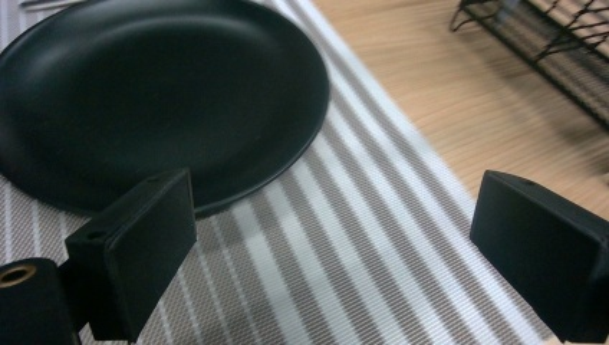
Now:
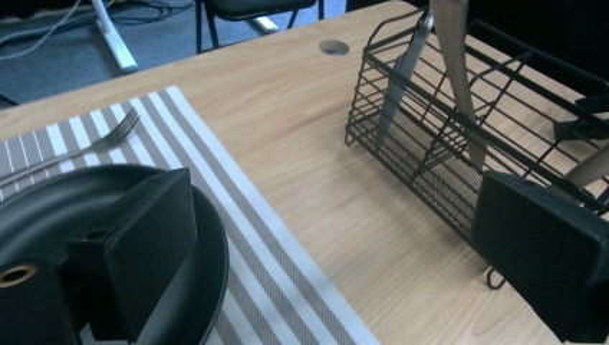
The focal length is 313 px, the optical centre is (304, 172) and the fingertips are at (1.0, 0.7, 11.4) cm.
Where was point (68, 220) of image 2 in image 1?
[154, 31]
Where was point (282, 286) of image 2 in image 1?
[378, 138]
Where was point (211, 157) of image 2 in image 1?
[305, 15]
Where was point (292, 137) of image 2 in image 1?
[390, 14]
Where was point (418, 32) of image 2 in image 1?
out of view
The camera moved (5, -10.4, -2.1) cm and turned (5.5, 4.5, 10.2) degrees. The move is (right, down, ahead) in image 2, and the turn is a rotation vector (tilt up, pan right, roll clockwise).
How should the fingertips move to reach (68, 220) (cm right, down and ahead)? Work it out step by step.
Same point in image 1: (154, 31)
Lens distortion: small
With the camera's turn undone = (154, 31) rotated by (-5.5, -4.5, -10.2) degrees = (108, 91)
Parallax in y = 91 - 220 = -129 px
Pixels from centre = 91 - 172 = -81 px
Depth = (focal length * move down - pixels from centre * move ahead) / parallax = (313 * (-10.4) - (-81) * (-2.1)) / (-129) = (-3255.2 - 170.1) / (-129) = -3425.3 / (-129) = 26.6 cm
Right of the camera ~ -20.3 cm
Down from the camera ~ 4.1 cm
From the fingertips = (right, down, depth) - fingertips = (-20.3, 4.1, 26.6) - (1.0, 0.7, 11.4) = (-21.3, 3.4, 15.2) cm
Between the fingers? no
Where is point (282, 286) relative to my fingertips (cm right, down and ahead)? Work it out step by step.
Same point in image 1: (378, 138)
Lens distortion: small
With the camera's turn undone = (378, 138) rotated by (-5.5, -4.5, -10.2) degrees = (348, 158)
Parallax in y = 158 - 286 = -128 px
Pixels from centre = 158 - 172 = -14 px
Depth = (focal length * move down - pixels from centre * move ahead) / parallax = (313 * (-10.4) - (-14) * (-2.1)) / (-128) = (-3255.2 - 29.4) / (-128) = -3284.6 / (-128) = 25.7 cm
Right of the camera = (x - centre x) * depth / focal length = (282 - 304) * 25.7 / 313 = -1.8 cm
Down from the camera = (y - centre y) * depth / focal length = (286 - 172) * 25.7 / 313 = 9.4 cm
From the fingertips = (right, down, depth) - fingertips = (-1.8, 9.4, 25.7) - (1.0, 0.7, 11.4) = (-2.8, 8.7, 14.3) cm
Between the fingers? no
